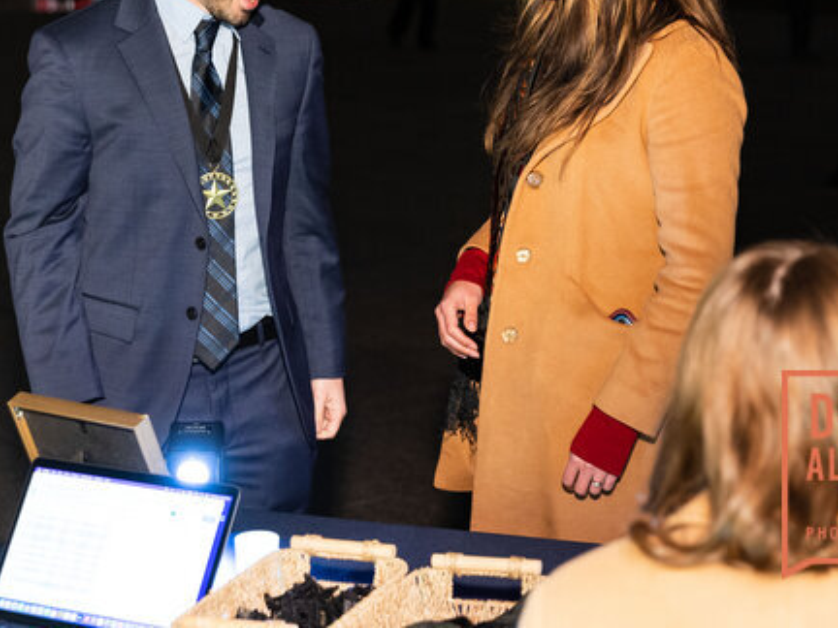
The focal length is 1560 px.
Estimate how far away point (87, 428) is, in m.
2.557
